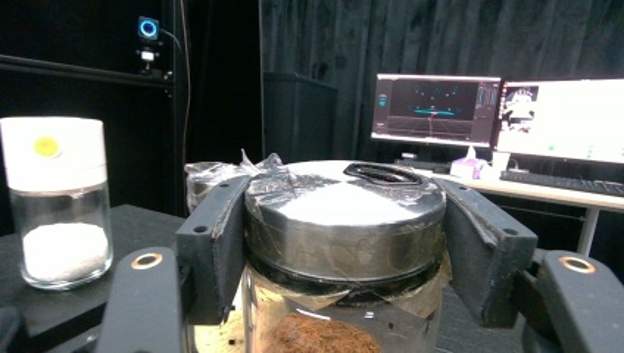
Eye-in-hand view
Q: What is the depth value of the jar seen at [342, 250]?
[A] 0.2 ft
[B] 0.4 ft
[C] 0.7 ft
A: [A]
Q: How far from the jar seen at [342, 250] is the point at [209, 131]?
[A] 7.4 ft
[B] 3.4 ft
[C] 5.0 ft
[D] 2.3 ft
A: [C]
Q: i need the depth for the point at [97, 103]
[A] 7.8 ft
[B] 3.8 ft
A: [B]
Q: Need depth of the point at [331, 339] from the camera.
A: 0.2 ft
